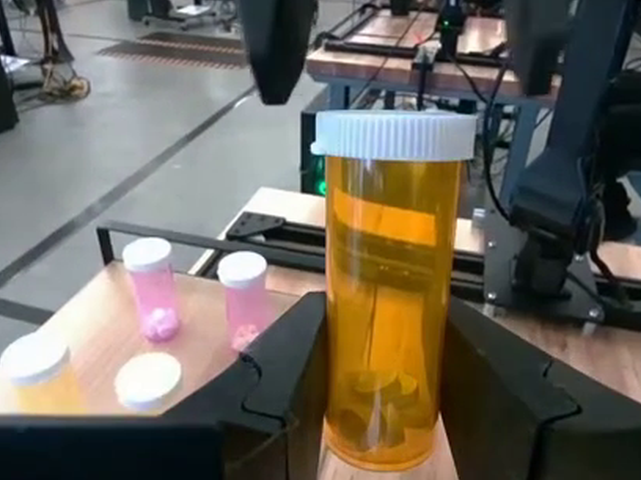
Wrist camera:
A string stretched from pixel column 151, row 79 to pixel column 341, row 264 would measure 4455 mm.
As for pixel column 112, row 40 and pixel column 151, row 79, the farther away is pixel column 112, row 40.
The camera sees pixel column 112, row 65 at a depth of 4430 mm.
